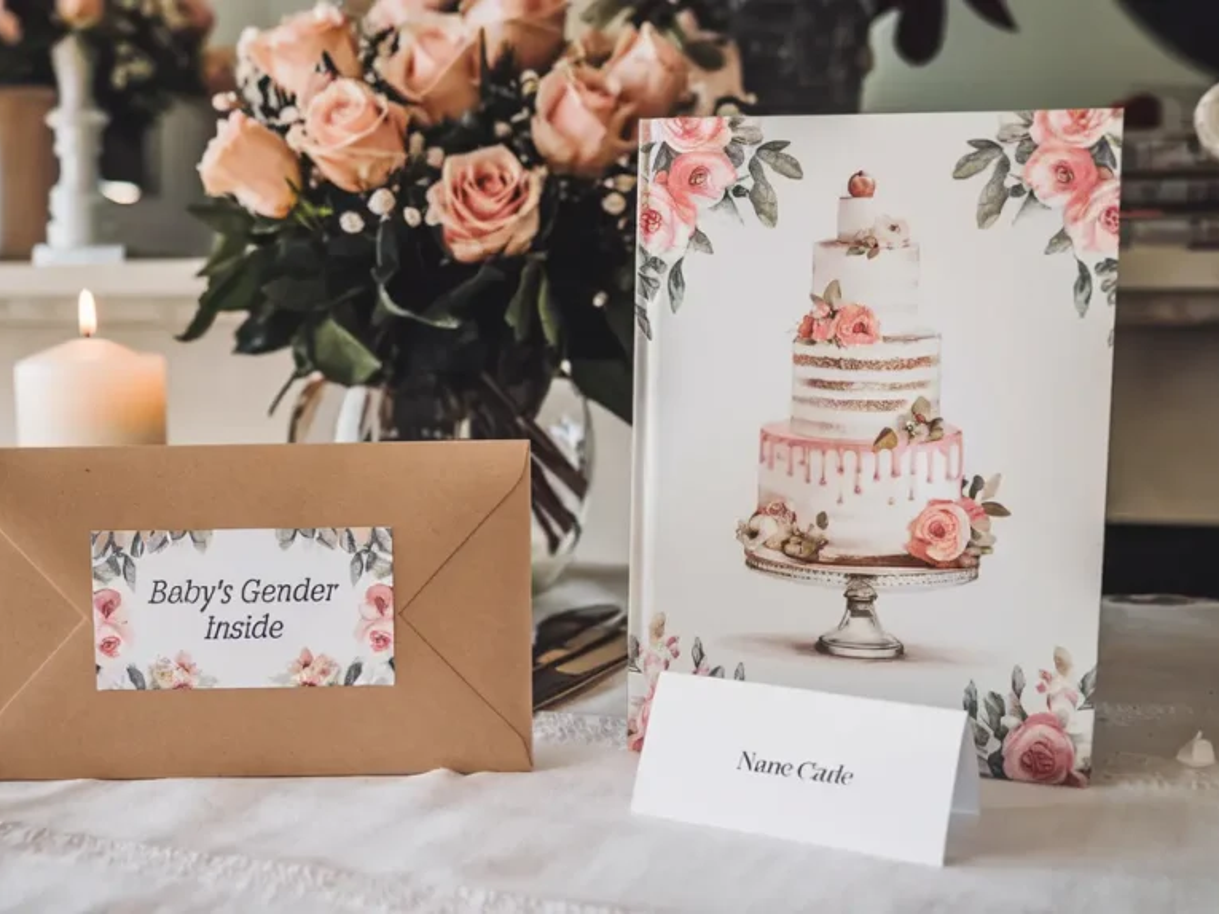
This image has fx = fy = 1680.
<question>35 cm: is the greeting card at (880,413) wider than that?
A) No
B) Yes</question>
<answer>A</answer>
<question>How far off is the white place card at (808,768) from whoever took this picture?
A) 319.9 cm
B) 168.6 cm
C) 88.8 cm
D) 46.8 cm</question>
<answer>D</answer>
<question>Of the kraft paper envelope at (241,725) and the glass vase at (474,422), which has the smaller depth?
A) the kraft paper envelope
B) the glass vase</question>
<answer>A</answer>
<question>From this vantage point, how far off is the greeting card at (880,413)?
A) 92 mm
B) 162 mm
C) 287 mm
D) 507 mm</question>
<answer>D</answer>
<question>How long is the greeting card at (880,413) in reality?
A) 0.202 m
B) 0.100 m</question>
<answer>A</answer>
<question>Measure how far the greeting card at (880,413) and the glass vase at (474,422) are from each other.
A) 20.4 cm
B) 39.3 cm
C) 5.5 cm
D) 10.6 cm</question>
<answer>A</answer>
